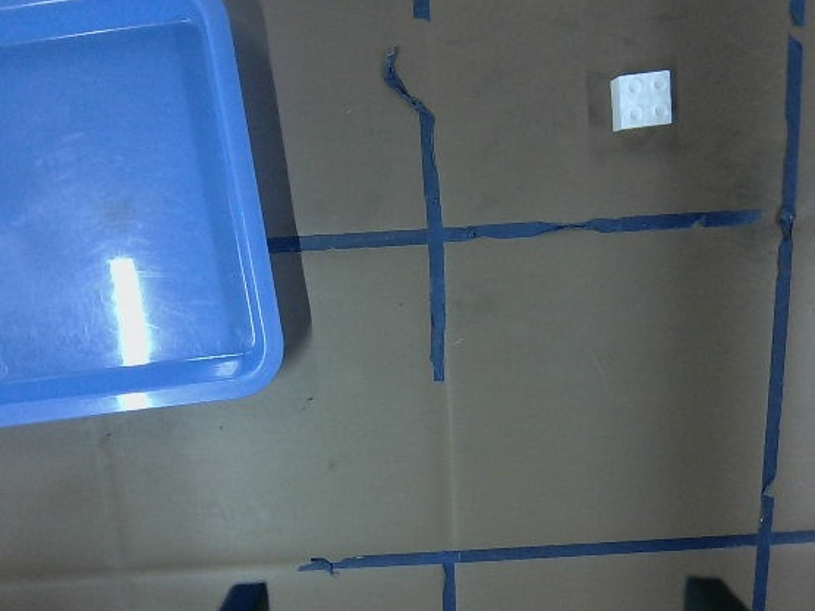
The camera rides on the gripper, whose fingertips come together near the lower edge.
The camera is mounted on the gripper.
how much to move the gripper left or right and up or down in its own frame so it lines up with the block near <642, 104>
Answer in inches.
4.9 in right and 7.3 in up.
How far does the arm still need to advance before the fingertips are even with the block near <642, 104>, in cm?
28.0 cm.
